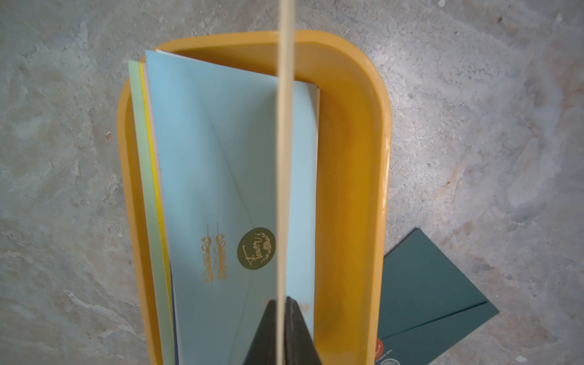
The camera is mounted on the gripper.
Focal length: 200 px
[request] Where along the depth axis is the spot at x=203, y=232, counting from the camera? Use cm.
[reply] 13.3
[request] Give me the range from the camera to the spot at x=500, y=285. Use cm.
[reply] 18.6
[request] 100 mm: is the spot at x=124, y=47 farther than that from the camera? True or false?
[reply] true
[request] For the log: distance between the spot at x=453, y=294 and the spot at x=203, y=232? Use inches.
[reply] 9.0
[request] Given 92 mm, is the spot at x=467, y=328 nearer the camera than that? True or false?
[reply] false
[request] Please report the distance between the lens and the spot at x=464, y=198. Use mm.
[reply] 177
